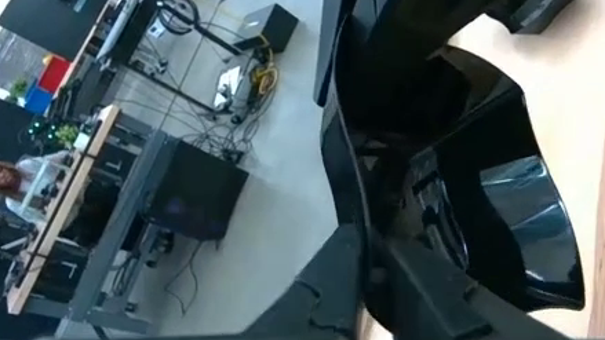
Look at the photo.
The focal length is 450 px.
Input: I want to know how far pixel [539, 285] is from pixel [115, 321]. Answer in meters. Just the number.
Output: 3.07
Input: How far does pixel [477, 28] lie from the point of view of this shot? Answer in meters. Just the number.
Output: 0.53
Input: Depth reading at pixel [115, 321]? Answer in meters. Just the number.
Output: 2.81
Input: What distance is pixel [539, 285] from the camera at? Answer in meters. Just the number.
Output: 0.13
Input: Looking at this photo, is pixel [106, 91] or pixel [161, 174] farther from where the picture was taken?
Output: pixel [106, 91]
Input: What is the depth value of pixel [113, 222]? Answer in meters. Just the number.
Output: 2.71
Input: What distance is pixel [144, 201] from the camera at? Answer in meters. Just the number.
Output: 2.58
